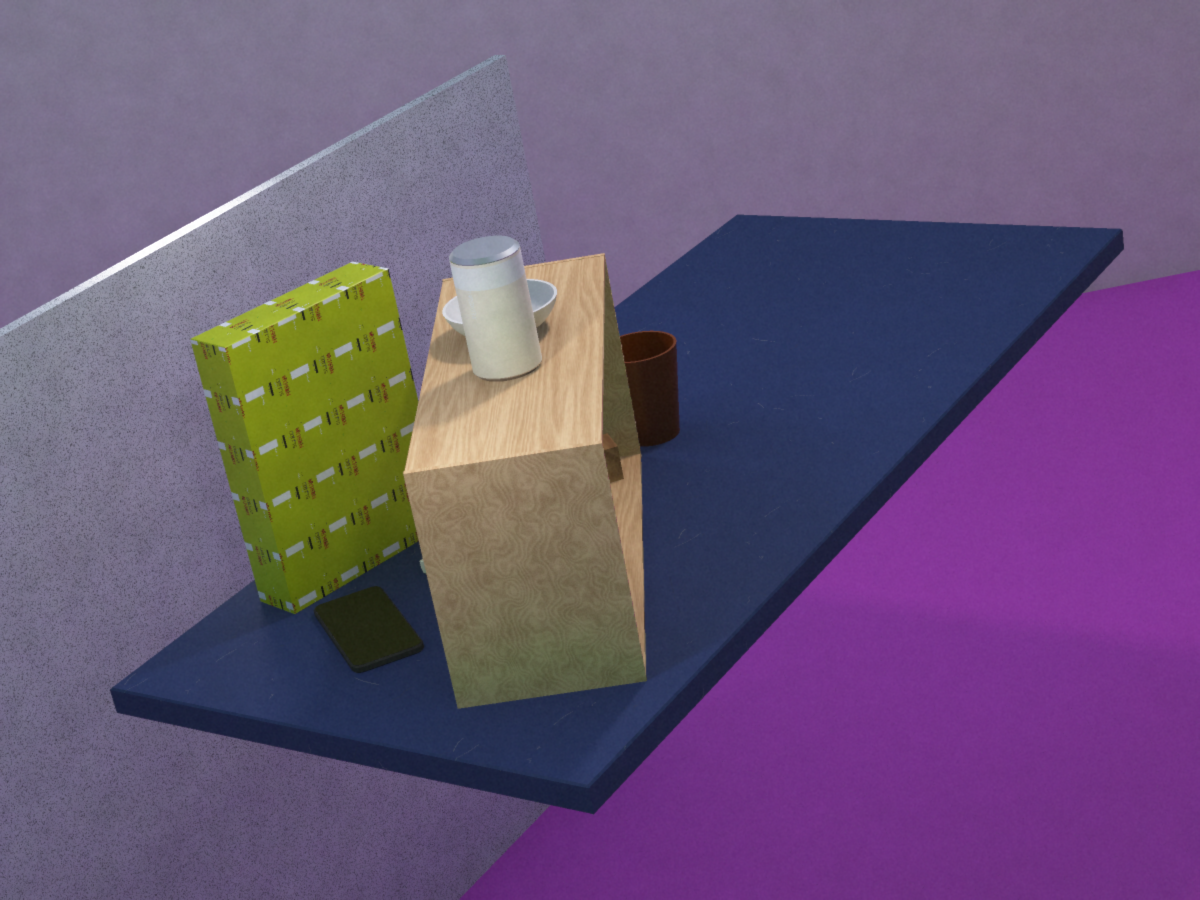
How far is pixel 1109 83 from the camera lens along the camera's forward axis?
15.641ft

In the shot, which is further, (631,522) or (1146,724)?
(1146,724)

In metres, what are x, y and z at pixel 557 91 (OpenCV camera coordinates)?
(-0.089, -0.748, 4.655)

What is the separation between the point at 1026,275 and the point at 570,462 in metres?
0.99

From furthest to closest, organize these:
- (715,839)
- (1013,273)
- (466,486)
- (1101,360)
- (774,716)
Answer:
(1101,360), (774,716), (715,839), (1013,273), (466,486)

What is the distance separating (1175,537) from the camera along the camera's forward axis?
3.90 metres

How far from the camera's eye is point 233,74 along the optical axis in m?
4.57

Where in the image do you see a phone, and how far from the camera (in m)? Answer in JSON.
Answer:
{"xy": [368, 629], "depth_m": 2.160}

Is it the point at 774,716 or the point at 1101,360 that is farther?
the point at 1101,360

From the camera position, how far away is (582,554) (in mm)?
1945

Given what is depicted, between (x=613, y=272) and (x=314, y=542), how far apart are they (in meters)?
2.66

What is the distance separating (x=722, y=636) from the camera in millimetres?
2047

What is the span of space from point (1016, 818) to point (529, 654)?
57.37 inches

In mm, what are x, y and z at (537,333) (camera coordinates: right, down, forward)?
(-60, -113, 2159)

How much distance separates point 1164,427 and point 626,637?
8.368ft

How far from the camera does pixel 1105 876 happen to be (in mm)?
3078

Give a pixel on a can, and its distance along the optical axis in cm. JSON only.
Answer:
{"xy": [495, 308], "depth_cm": 203.0}

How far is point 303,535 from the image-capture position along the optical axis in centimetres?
222.2

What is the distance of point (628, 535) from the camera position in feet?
7.39
